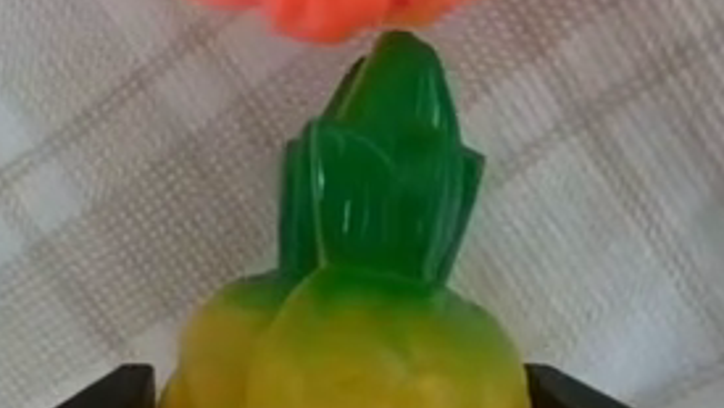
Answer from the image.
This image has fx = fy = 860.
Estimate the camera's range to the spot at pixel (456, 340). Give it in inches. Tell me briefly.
Looking through the camera, the spot at pixel (456, 340) is about 3.5 inches away.
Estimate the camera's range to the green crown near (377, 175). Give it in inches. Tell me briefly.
Looking through the camera, the green crown near (377, 175) is about 3.6 inches away.
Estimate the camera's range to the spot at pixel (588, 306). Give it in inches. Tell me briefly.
Looking through the camera, the spot at pixel (588, 306) is about 4.6 inches away.
